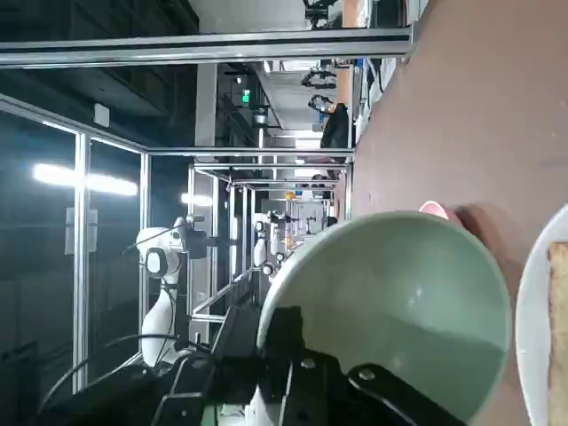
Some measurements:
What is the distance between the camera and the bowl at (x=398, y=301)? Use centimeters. 18
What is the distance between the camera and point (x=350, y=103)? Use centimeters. 233
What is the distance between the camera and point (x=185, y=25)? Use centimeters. 417
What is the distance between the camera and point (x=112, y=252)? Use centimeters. 360
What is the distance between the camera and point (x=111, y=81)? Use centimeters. 332
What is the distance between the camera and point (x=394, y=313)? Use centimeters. 18
